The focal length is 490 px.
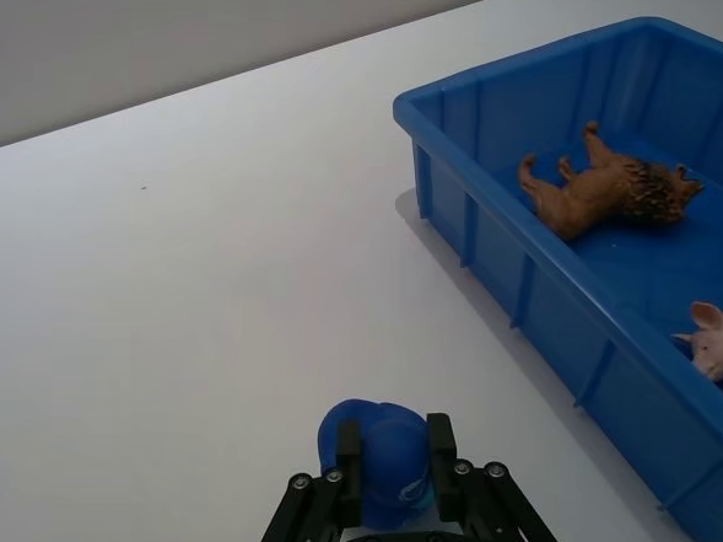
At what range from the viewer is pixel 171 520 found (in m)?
0.186

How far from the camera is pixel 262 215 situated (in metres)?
0.305

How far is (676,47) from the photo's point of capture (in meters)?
0.267

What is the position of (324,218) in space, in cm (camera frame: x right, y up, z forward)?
(-2.2, 3.2, 29.8)

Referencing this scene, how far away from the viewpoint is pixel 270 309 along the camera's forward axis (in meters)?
0.253

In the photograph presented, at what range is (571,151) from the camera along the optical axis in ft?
1.006

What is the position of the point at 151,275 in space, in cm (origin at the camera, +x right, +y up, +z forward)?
(-12.0, -0.3, 27.8)

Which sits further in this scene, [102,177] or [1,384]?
[102,177]

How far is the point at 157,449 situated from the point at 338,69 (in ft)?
1.144

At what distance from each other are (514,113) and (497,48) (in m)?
0.191

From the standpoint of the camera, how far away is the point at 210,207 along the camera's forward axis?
315 mm

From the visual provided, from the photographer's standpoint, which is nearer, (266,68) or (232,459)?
(232,459)

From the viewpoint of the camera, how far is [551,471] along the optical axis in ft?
0.603

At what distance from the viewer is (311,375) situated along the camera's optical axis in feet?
0.734

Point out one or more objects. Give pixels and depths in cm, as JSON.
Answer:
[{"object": "blue box", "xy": [489, 247], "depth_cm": 21.8}, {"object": "white table", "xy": [193, 290], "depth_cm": 26.6}, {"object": "brown lion", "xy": [604, 191], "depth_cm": 24.6}]

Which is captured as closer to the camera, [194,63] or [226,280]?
[226,280]

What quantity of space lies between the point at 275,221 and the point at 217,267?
0.046m

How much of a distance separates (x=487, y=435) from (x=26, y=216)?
323mm
